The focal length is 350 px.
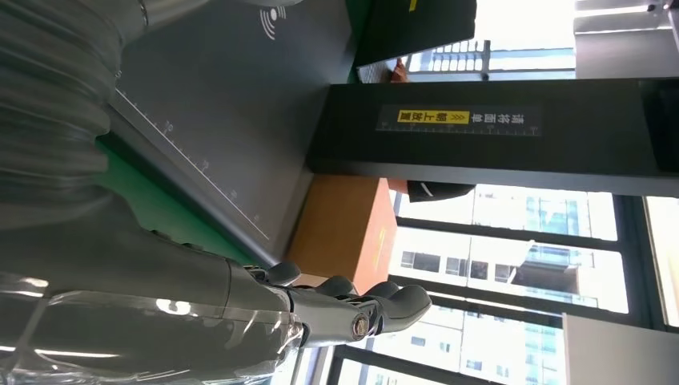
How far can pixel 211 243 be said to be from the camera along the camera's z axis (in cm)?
35.9

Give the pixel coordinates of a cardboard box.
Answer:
[344, 225]
